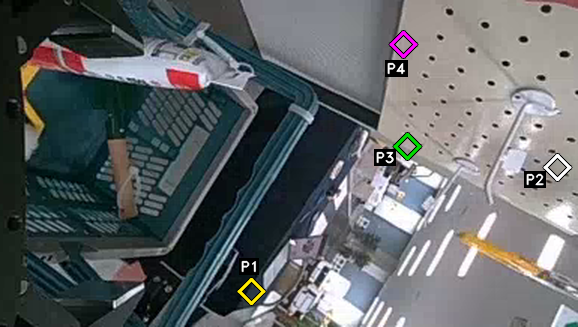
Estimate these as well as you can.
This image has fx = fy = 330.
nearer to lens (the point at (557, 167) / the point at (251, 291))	the point at (557, 167)
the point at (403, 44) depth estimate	31.9 cm
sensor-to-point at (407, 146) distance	50.2 cm
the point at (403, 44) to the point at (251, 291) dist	142.0 cm
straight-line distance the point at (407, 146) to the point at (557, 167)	19.9 cm
